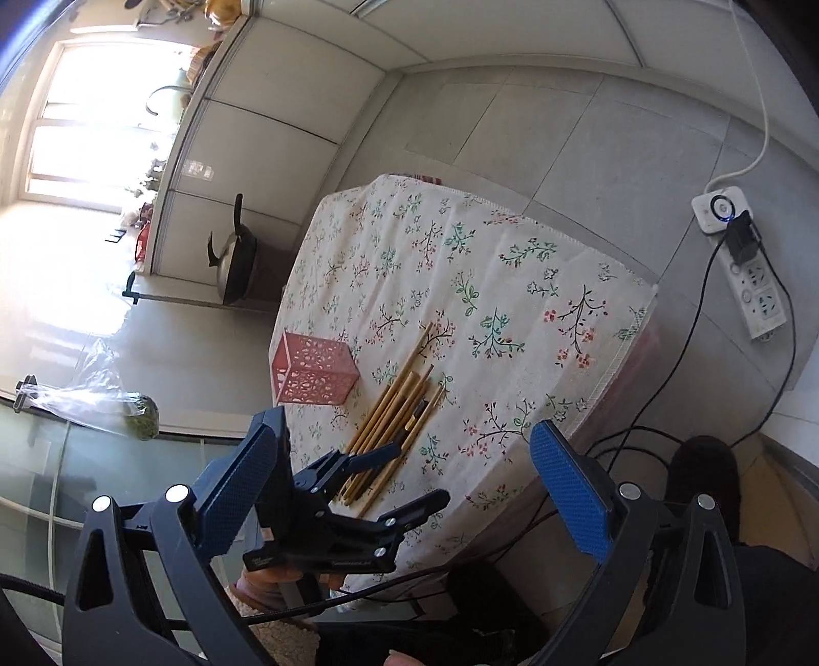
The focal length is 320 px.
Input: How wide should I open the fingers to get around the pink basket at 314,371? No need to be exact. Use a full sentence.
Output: The pink basket at 314,371 measures 9 cm across.
